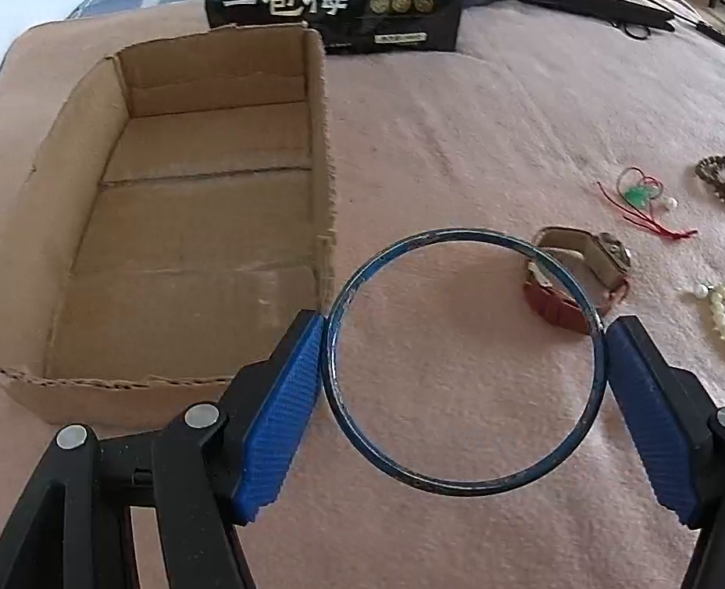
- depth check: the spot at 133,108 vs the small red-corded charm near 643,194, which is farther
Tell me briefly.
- The spot at 133,108, I'd say.
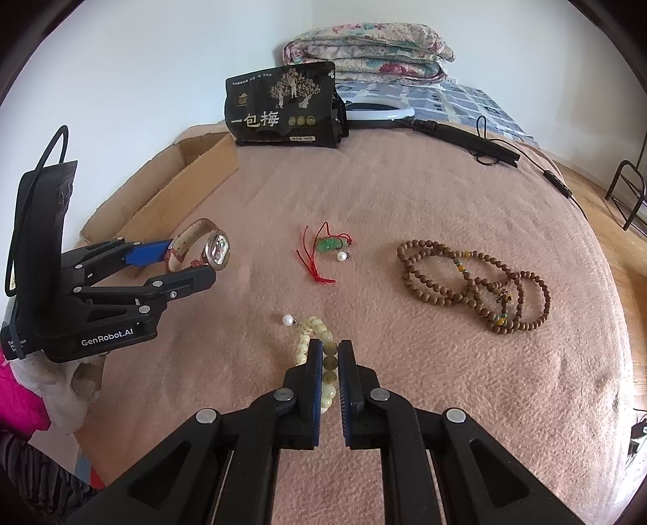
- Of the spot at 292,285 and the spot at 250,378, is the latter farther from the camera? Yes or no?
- no
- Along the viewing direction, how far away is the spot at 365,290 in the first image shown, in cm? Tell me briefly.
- Around 25.3 centimetres.
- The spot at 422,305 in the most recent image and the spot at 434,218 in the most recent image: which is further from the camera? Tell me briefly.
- It would be the spot at 434,218 in the most recent image.
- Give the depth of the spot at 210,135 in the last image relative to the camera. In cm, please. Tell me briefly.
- It's about 34.2 centimetres away.
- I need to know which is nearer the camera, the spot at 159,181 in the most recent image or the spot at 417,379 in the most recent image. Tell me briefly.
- The spot at 417,379 in the most recent image, I think.
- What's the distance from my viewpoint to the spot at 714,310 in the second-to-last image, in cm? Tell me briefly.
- Estimated at 22.8 centimetres.
